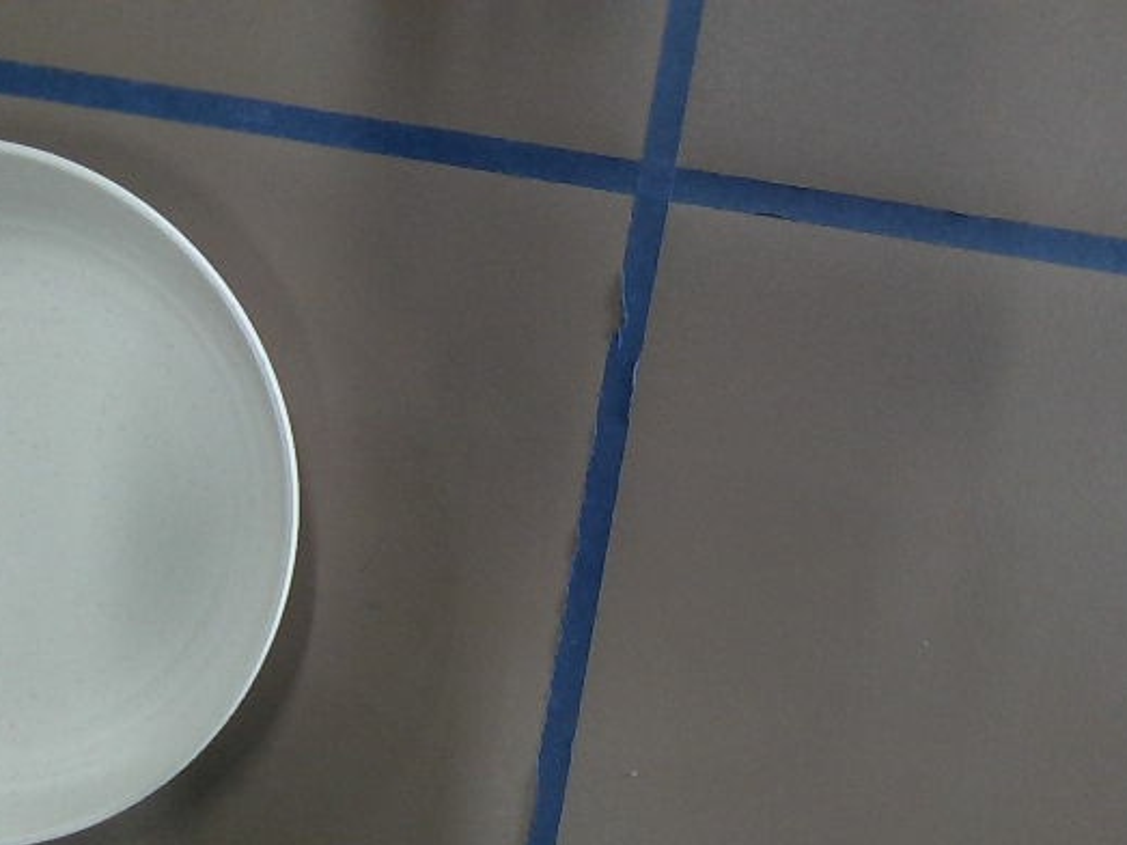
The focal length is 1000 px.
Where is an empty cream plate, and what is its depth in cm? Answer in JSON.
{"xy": [54, 496], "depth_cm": 30.5}
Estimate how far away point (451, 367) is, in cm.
30.2
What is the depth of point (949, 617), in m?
0.302
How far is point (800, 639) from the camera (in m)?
0.304
